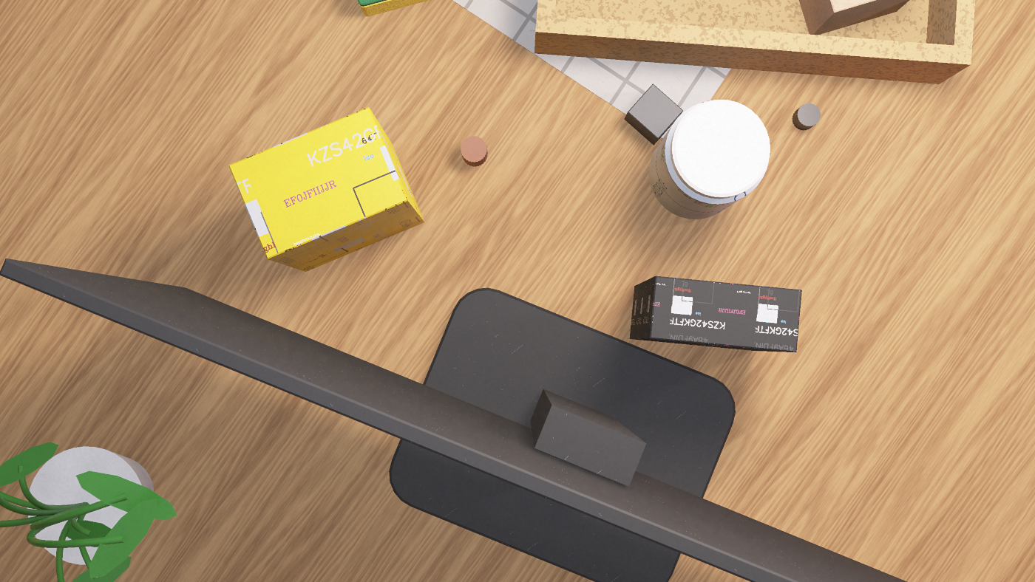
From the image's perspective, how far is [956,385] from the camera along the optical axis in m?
1.061

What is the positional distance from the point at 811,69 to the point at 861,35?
0.051m

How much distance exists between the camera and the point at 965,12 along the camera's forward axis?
99.4 centimetres

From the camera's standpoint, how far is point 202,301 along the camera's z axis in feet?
2.971

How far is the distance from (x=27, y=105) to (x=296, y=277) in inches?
9.31

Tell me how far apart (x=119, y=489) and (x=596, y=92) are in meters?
0.488

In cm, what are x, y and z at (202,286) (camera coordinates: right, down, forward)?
(-23.2, -0.3, 106.3)

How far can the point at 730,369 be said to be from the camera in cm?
106.1

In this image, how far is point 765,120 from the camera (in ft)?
3.503

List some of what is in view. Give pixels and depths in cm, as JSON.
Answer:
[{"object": "cap", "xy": [474, 151], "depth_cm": 104.0}]

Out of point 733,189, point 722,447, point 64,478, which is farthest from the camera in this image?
point 722,447

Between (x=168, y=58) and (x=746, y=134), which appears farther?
(x=168, y=58)

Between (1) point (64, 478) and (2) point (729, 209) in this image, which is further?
(2) point (729, 209)

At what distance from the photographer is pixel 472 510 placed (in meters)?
1.048

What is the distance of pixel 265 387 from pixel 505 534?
20.6cm

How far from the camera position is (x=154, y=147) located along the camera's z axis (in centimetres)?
106.7

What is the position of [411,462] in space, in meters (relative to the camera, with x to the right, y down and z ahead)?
(-0.077, 0.125, 1.049)

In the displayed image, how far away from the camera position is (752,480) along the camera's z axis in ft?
3.472
